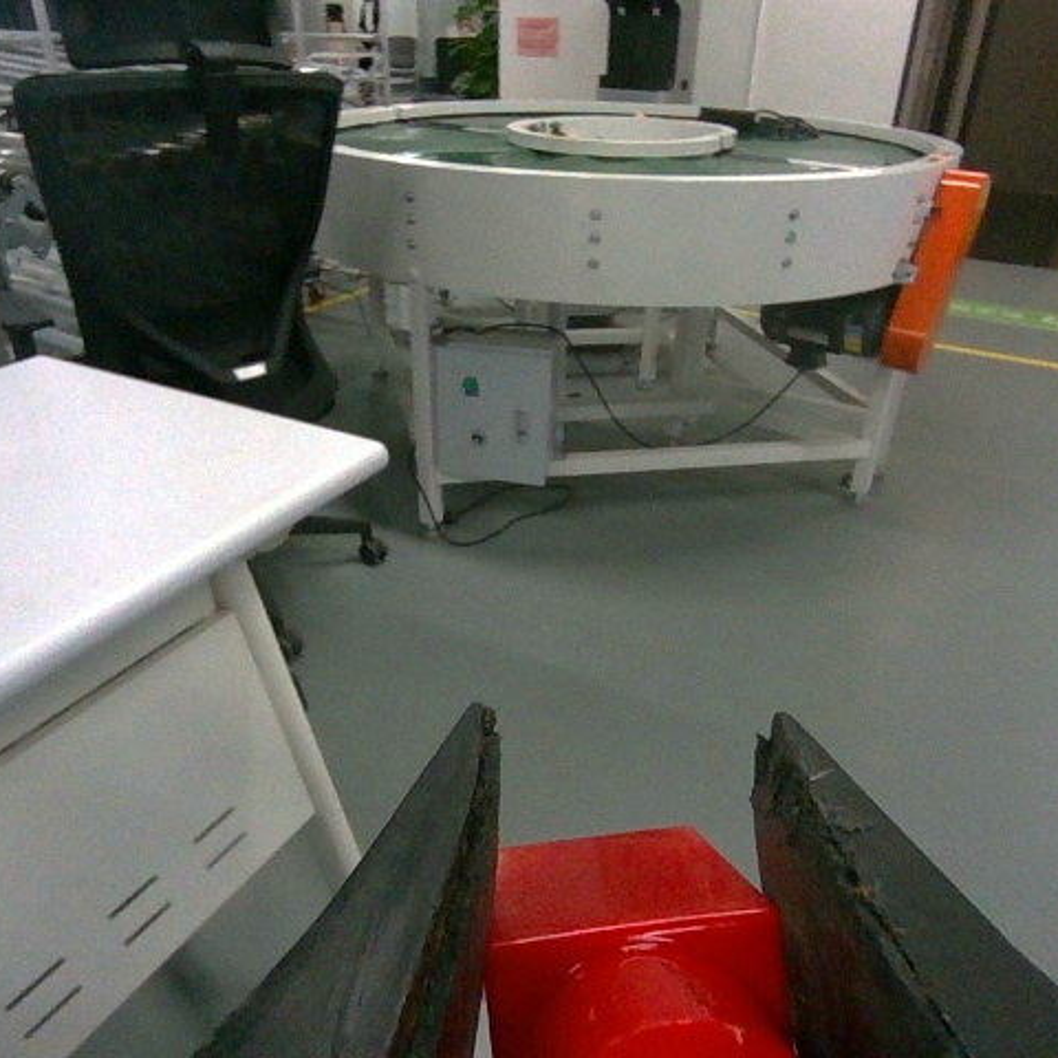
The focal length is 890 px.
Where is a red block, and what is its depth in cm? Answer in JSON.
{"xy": [635, 946], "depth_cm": 8.4}
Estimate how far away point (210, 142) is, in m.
1.303
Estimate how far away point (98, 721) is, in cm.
72.4
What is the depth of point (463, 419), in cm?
192.5
